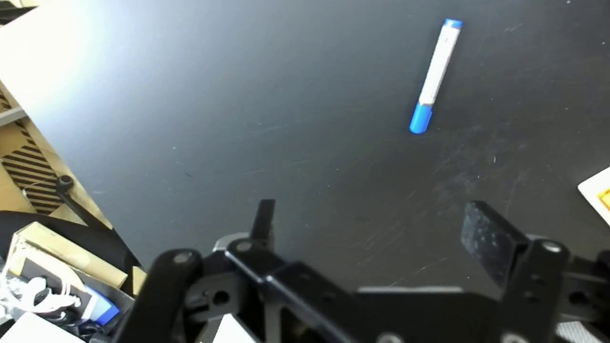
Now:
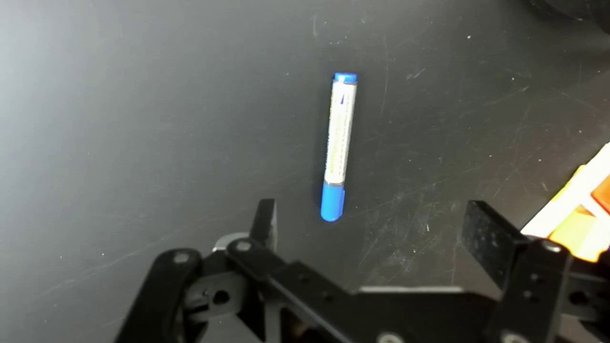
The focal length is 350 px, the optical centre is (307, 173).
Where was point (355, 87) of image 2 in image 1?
[459, 31]
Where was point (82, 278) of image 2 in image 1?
[244, 136]
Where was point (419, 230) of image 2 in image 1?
[486, 160]
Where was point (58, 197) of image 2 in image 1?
[244, 78]
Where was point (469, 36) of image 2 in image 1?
[568, 2]
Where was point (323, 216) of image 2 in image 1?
[410, 128]
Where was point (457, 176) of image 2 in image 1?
[530, 121]
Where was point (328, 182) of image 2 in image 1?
[421, 102]
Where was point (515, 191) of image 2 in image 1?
[584, 146]
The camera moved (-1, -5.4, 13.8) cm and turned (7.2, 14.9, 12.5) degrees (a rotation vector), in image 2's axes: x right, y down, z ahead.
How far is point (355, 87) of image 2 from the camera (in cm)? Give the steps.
Same point in image 1: (459, 31)
Lens distortion: small
With the camera's turn undone = (459, 31) rotated by (-7.2, -14.9, -12.5) degrees = (331, 70)
Disparity in x = 331 - 355 = -24 px
Pixels from centre = 331 - 307 = 24 px
Depth = (focal length * move right - pixels from centre * move ahead) / disparity = (350 * (-1) - 24 * 13.8) / (-24) = (-350 - 331.2) / (-24) = -681.2 / (-24) = 28.4 cm
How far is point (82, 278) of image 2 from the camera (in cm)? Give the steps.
Same point in image 1: (244, 136)
Lens distortion: small
With the camera's turn undone = (244, 136) rotated by (-7.2, -14.9, -12.5) degrees = (142, 205)
Disparity in y = 205 - 278 = -73 px
Pixels from centre = 205 - 173 = 32 px
Depth = (focal length * move down - pixels from centre * move ahead) / disparity = (350 * (-5.4) - 32 * 13.8) / (-73) = (-1890 - 441.6) / (-73) = -2331.6 / (-73) = 31.9 cm
